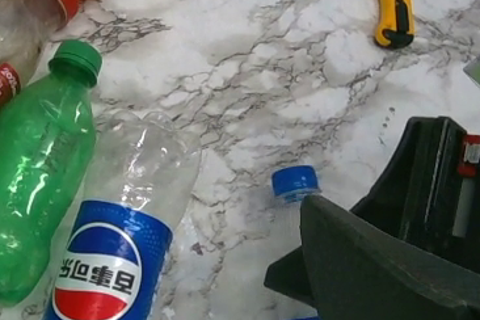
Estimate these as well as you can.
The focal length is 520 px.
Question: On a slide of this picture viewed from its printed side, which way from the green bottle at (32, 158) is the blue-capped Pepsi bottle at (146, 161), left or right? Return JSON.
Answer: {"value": "right"}

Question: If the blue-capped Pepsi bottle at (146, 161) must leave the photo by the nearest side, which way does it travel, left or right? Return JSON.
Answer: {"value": "left"}

